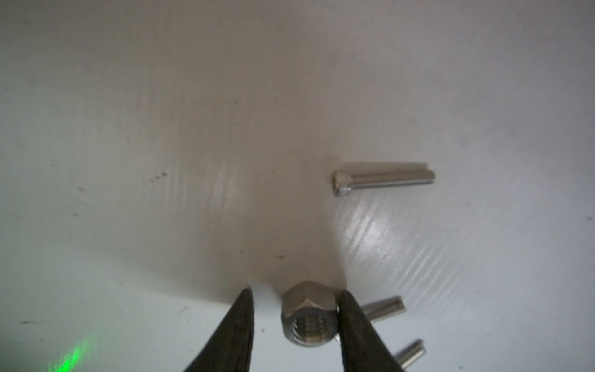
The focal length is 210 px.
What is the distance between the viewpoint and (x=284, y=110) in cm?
6.6

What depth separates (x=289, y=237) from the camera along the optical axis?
84 mm

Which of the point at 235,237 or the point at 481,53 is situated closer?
the point at 481,53

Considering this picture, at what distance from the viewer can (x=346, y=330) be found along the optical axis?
3.07 inches

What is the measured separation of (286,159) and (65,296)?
118 millimetres

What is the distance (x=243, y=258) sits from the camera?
0.289 ft

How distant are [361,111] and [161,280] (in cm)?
10.5

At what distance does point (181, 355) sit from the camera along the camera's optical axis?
11.1 cm

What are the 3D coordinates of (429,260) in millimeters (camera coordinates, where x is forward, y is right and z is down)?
(89, 57, 30)

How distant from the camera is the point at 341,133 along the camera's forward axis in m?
0.069

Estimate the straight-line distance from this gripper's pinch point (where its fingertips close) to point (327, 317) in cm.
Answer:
1.6

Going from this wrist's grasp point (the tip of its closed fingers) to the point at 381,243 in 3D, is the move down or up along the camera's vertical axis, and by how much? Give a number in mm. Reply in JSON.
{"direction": "up", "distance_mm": 28}

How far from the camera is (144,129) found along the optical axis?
0.068 meters

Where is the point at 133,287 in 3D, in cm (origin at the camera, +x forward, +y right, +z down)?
(9.3, -7.4, 4.3)

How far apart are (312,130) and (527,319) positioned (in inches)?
5.40

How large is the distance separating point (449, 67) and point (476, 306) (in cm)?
10.2

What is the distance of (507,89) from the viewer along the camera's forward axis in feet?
0.209

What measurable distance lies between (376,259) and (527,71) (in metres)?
0.076

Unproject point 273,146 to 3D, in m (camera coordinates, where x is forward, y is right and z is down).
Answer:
(0.071, -0.008, -0.012)

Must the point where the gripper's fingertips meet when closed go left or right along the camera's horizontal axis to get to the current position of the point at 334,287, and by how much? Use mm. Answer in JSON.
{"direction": "right", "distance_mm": 18}

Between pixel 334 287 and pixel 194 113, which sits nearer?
pixel 194 113

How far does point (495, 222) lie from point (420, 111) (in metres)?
0.054

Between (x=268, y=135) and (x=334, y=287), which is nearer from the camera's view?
(x=268, y=135)

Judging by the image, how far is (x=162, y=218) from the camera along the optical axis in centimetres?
8.1

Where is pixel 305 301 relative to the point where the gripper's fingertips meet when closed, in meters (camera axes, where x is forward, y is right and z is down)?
(-0.009, 0.004, -0.007)
